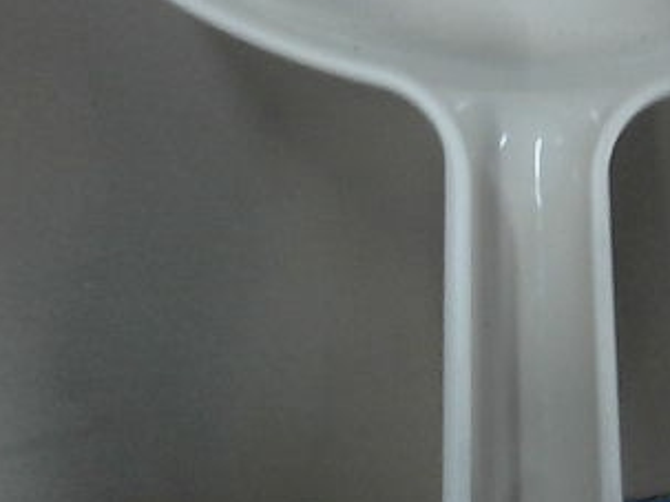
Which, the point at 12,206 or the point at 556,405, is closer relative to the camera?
the point at 556,405

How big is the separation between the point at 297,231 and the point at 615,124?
3.81 inches

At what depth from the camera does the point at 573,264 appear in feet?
0.59

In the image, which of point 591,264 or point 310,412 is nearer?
point 591,264

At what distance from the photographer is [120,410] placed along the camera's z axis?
0.839ft

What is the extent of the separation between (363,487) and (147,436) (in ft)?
0.17

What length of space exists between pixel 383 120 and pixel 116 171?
0.212 ft

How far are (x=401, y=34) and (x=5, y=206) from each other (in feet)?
0.34

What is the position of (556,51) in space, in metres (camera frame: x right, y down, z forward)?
(0.053, -0.048, 0.240)

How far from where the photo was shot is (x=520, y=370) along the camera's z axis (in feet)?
0.59

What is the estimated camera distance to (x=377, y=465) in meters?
0.25

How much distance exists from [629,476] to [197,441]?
10.6 centimetres

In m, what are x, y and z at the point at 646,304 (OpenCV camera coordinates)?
(0.077, 0.013, 0.246)

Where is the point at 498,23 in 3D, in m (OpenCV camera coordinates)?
(0.039, -0.055, 0.242)

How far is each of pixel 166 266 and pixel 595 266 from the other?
0.12m

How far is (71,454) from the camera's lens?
257 millimetres

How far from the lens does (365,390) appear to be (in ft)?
0.82

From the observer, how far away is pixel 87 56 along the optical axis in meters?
0.25

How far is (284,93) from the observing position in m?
0.25

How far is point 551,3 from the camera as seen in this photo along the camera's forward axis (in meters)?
0.24

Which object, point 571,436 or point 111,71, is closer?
point 571,436
